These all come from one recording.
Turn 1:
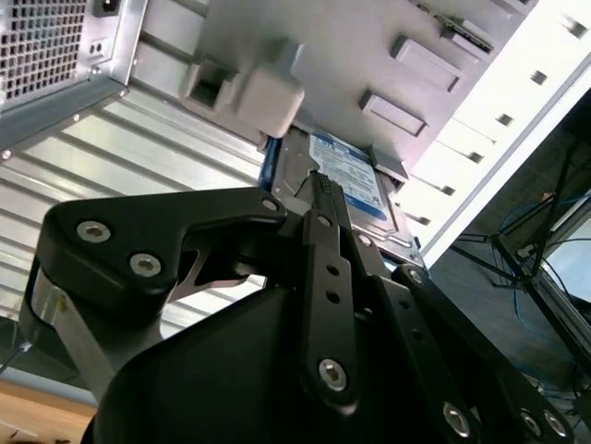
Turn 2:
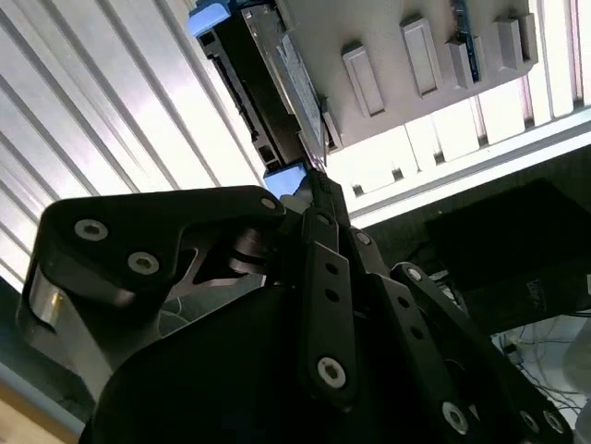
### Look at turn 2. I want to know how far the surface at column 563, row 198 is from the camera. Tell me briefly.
I'd estimate 110.9 cm.

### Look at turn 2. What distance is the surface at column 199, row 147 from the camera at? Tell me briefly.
The surface at column 199, row 147 sits about 33.6 cm away.

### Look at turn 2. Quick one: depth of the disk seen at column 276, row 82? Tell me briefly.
Around 15.8 cm.

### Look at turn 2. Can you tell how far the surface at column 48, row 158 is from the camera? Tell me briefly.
Estimated at 34.4 cm.

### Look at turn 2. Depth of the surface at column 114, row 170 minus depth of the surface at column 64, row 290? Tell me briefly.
Looks like 27.7 cm.

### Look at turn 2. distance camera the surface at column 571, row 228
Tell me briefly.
Estimated at 101.1 cm.

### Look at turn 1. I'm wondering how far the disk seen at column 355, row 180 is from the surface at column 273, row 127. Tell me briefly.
9.7 cm

